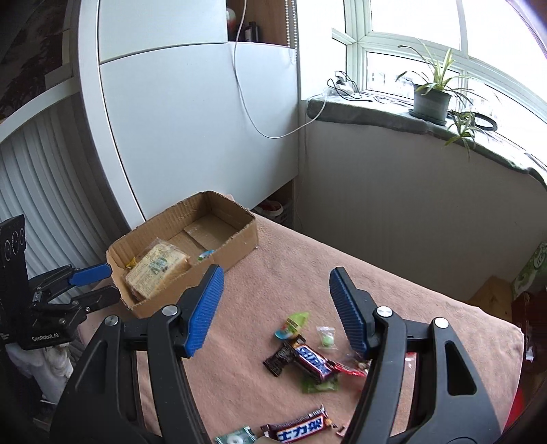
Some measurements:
- Estimate how far from the lens the cardboard box near (x=239, y=244) is. Use a full sentence.
- The image puts the cardboard box near (x=239, y=244) at a depth of 34.1 centimetres.
- depth of the potted plant near (x=431, y=99)
Use a full sentence.
- The potted plant near (x=431, y=99) has a depth from the camera of 44.5 centimetres.
- At what distance from the camera does the white cabinet near (x=191, y=119) appear? Use a full sentence.
- Looking through the camera, the white cabinet near (x=191, y=119) is about 41.1 centimetres away.
- From where this photo was taken, how far away is the green sweet near (x=327, y=340)? Tell me briefly.
- The depth at the green sweet near (x=327, y=340) is 23.4 centimetres.
